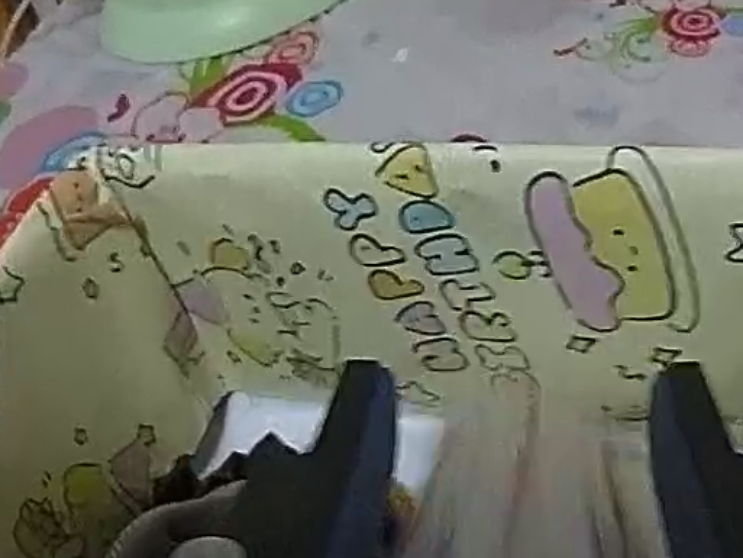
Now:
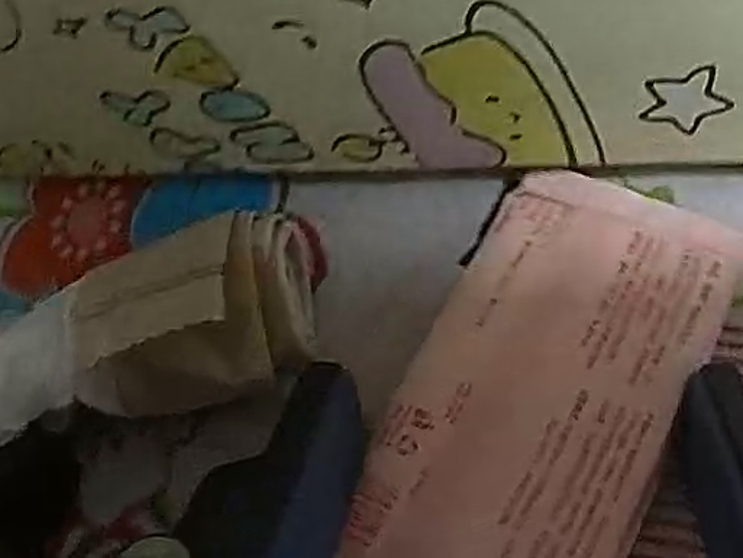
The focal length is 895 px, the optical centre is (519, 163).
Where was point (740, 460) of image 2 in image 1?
on the gripper
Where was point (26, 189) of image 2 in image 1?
out of view
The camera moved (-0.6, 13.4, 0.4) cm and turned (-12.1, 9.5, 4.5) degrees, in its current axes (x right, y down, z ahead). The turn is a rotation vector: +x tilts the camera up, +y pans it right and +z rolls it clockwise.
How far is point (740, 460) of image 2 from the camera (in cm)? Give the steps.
Same point in image 1: it moves with the camera, so can't triangulate
Depth ≈ 9.6 cm
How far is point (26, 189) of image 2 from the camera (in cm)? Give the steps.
Same point in image 1: out of view, so can't triangulate
Depth ≈ 16.1 cm
